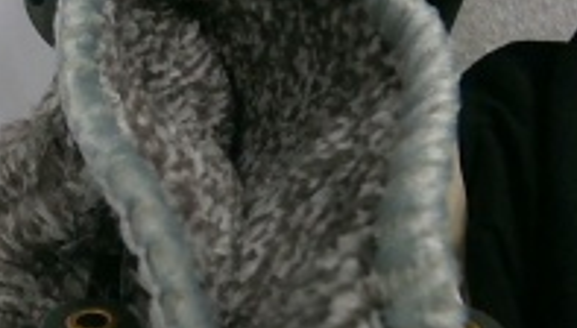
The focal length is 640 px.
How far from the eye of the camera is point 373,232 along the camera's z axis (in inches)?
2.87

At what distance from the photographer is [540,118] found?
1.171 feet

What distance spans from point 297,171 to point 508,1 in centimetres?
122.7

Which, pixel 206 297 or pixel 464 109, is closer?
pixel 206 297

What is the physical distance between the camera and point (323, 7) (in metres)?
0.085

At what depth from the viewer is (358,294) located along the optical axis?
0.229 feet

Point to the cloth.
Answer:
(259, 191)

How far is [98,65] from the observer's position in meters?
0.080

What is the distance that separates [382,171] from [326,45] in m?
0.020

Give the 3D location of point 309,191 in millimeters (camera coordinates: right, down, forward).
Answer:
(2, 3, 80)

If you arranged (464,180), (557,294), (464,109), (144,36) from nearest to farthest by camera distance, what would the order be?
1. (144,36)
2. (557,294)
3. (464,180)
4. (464,109)

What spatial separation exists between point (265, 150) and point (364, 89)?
0.016 meters

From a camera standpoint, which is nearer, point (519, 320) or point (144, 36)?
point (144, 36)

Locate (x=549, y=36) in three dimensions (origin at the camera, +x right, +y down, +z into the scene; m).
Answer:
(0.440, -0.219, 1.194)

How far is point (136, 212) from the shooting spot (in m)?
0.072

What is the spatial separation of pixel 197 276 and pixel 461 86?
37.0 cm

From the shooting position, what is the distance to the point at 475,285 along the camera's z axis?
310 mm

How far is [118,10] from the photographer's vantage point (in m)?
0.087
